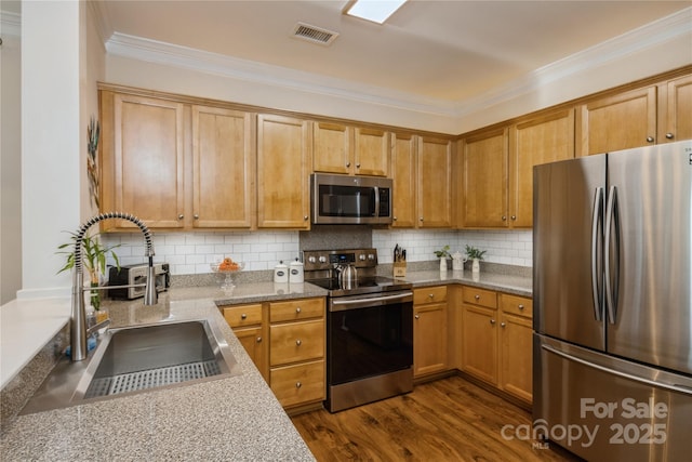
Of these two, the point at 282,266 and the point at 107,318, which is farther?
the point at 282,266

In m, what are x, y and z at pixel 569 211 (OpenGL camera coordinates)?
(1.32, 0.11, -2.10)

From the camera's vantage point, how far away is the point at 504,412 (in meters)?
2.69

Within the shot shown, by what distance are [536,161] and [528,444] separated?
6.69ft

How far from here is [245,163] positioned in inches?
106

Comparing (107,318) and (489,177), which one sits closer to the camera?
(107,318)

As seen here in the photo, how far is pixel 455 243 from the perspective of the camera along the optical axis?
4031mm

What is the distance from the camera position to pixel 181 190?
2518 mm

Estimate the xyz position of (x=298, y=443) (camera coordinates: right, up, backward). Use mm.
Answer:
(-104, -467, -785)

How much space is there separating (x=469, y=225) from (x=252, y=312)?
2.24 m

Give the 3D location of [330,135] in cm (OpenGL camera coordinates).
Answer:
(-13, 80, -299)

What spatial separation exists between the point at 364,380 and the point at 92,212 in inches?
85.2

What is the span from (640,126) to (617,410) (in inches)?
67.0

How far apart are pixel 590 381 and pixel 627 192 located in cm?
106

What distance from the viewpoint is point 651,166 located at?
1.75 metres

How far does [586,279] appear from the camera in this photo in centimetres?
201

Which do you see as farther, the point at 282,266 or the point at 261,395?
the point at 282,266

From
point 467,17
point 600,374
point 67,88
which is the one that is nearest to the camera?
point 67,88

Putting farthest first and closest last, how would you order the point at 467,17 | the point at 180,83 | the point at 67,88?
the point at 180,83 > the point at 467,17 > the point at 67,88

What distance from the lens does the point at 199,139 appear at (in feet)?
8.40

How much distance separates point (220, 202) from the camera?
262 centimetres

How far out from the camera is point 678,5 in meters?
2.21

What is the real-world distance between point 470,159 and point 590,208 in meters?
1.63
